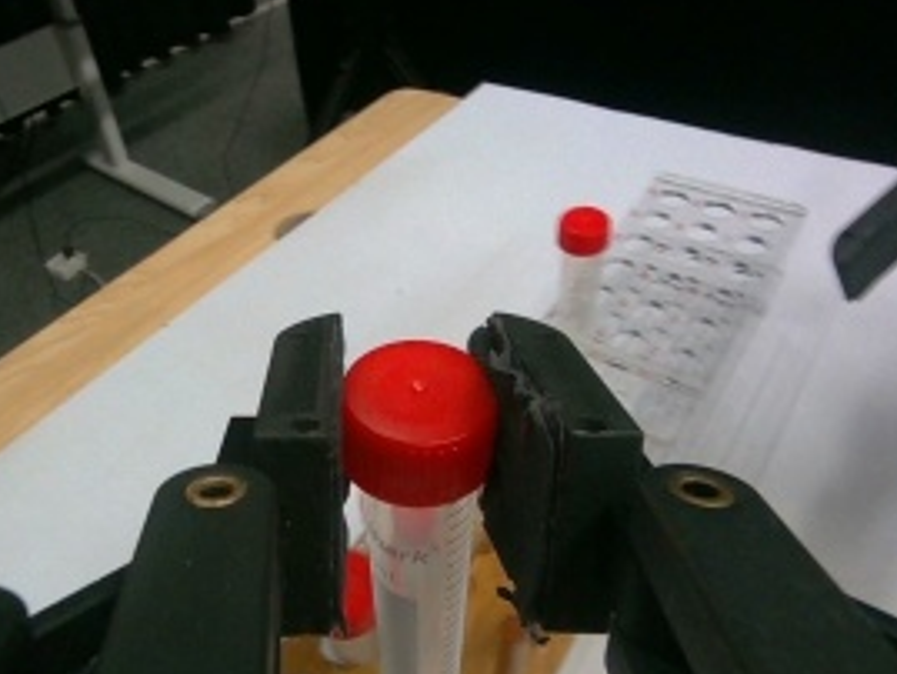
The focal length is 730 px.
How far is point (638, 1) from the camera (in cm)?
105.5
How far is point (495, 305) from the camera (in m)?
0.455
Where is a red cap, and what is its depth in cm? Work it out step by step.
Location: (418, 395)
Endpoints: (420, 342), (420, 505)
Span in pixels = 505 - 342 = 163 px
Real span ≈ 2.0 cm
Depth = focal length · real span / span in pixels = 730 · 2.0 / 163 = 9.0 cm
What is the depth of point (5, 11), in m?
1.862
